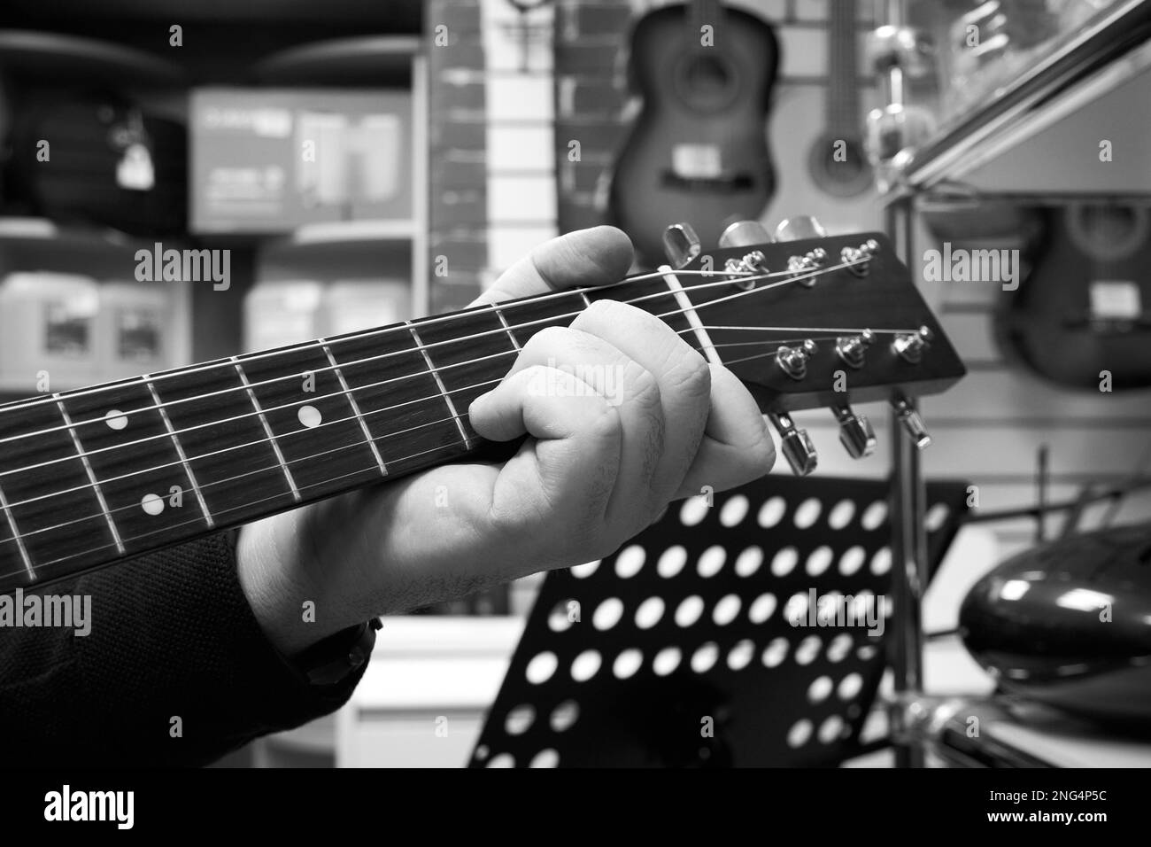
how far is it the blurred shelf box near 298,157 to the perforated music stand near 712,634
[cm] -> Around 164.5 centimetres.
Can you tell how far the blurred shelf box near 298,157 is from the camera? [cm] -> Around 268.7 centimetres.
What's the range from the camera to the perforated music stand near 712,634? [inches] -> Around 50.8 inches.
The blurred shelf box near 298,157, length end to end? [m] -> Around 0.378 metres.
